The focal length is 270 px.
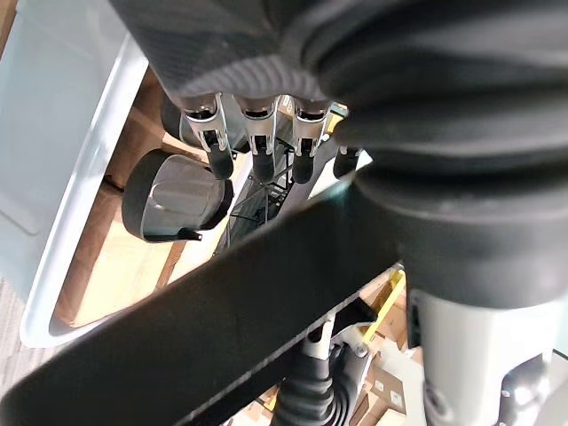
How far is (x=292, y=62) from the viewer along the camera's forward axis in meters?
0.062

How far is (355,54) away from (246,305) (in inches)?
2.90

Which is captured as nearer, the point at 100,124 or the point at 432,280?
the point at 432,280

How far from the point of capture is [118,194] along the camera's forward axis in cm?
35.6

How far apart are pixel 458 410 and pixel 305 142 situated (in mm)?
129

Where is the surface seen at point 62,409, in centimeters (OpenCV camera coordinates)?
(-5.8, 4.8, 6.8)

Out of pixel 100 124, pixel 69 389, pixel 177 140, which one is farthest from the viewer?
pixel 177 140

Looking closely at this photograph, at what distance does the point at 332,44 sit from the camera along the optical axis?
0.163ft

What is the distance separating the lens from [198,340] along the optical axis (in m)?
0.080

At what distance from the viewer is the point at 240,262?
0.301ft

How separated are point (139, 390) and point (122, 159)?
1.145ft

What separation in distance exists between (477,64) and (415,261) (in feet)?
0.121

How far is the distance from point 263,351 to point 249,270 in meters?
0.025

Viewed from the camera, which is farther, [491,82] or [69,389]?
[69,389]

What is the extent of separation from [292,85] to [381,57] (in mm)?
33

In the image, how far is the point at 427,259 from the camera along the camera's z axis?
0.055 m

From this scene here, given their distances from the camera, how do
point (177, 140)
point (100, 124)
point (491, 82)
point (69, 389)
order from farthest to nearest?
point (177, 140), point (100, 124), point (69, 389), point (491, 82)

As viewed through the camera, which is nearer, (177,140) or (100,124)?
(100,124)

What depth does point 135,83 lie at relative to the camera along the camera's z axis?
1.022 ft

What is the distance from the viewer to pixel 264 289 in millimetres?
90

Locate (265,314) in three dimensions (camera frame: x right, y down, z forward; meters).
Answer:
(-0.008, 0.030, 0.086)

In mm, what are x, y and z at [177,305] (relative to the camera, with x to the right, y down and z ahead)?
(-35, 26, 83)

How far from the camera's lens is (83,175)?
1.046 feet
